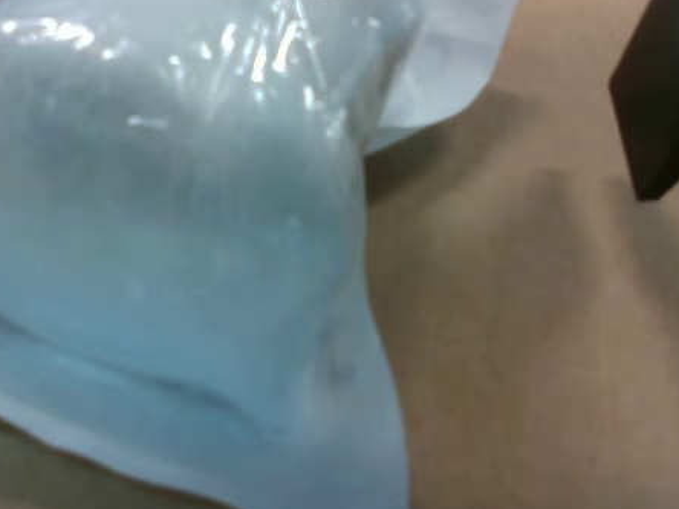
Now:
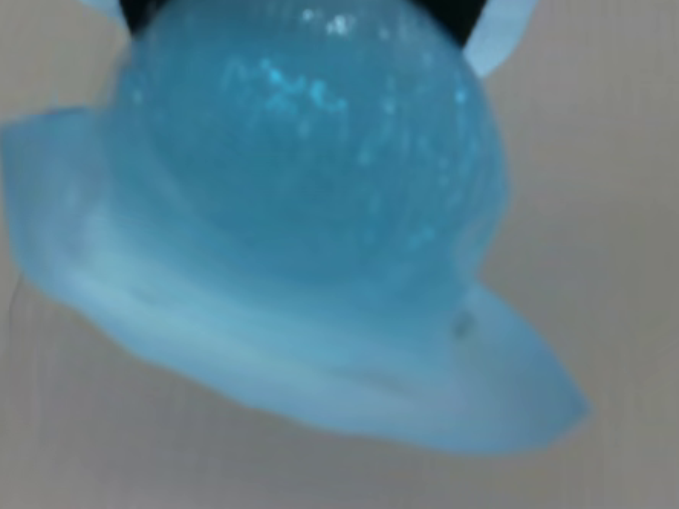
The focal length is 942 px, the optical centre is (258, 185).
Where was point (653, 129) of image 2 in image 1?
out of view
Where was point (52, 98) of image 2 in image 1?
out of view
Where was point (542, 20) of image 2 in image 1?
out of view
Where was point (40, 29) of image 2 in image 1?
out of view
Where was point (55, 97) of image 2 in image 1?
out of view
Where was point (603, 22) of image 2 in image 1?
out of view
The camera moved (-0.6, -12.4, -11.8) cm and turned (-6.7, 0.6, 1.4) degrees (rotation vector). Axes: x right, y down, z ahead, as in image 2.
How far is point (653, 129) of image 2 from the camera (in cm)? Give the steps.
In image 1: out of view, so can't triangulate
Depth by eye ≈ 33.1 cm
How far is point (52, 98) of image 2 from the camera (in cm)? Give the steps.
In image 1: out of view, so can't triangulate
Depth by eye ≈ 32.9 cm
